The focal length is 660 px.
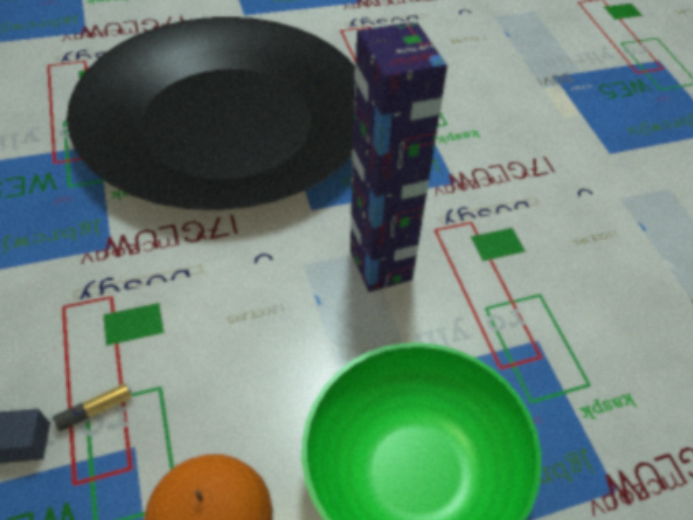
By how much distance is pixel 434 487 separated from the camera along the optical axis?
0.386 m

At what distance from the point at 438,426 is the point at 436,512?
0.054 meters

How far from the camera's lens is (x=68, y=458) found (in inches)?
15.81

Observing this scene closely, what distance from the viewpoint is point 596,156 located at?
57.3 centimetres

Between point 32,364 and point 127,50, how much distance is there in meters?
0.303

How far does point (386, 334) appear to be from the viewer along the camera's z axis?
17.98 inches

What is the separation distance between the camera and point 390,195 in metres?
0.403

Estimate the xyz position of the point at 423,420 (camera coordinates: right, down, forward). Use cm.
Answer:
(4.9, 10.1, 41.2)

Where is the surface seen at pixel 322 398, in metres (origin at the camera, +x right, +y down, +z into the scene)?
(-0.013, 0.081, 0.384)

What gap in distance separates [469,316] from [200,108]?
0.300 metres

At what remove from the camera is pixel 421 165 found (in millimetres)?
392

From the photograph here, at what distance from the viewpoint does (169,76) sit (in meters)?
0.614

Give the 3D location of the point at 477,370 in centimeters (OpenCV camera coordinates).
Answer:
(8.2, 6.8, 40.1)

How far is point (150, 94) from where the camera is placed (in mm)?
599

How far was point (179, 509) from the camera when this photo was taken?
32.5cm
